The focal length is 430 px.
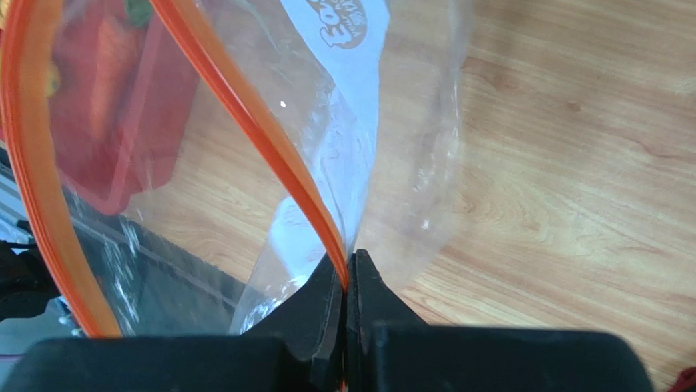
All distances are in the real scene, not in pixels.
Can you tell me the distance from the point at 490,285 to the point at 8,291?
0.46 metres

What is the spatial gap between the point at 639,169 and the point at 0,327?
821mm

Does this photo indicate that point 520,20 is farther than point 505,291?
No

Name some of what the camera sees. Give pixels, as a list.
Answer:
- zipper (260, 133)

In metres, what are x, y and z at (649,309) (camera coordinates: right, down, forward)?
(0.216, 0.082, 0.305)

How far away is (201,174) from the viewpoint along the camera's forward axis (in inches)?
17.42

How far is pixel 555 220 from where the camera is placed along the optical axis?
12.59 inches

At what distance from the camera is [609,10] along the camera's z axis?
0.29 meters

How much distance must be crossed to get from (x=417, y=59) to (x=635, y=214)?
0.19 m

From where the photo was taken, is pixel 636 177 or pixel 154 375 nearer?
pixel 154 375

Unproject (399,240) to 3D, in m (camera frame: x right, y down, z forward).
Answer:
(0.044, 0.038, 0.371)

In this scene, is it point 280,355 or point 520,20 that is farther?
point 520,20

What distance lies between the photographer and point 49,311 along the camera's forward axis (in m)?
0.58

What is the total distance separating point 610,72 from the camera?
0.29m

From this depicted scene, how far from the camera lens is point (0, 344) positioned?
24.90 inches

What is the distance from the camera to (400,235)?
370 millimetres

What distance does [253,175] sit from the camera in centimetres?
41.9

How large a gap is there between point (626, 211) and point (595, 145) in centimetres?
5.1
